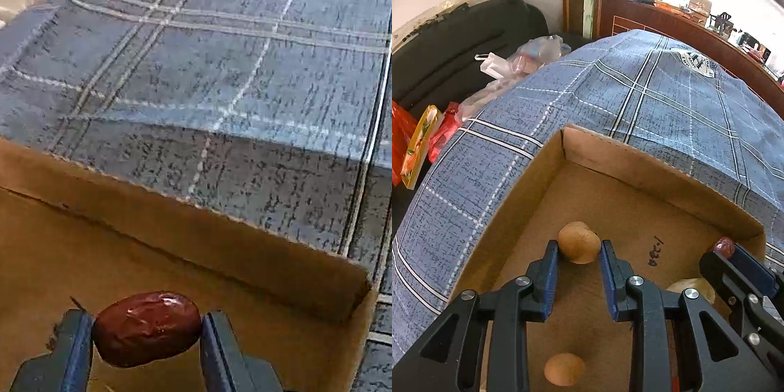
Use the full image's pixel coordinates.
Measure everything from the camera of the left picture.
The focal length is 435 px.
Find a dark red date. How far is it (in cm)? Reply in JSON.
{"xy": [147, 327], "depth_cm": 11.1}
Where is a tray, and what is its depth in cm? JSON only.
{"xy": [154, 220], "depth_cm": 15.5}
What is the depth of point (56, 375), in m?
0.087
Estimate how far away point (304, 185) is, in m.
0.167
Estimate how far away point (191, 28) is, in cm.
24.9
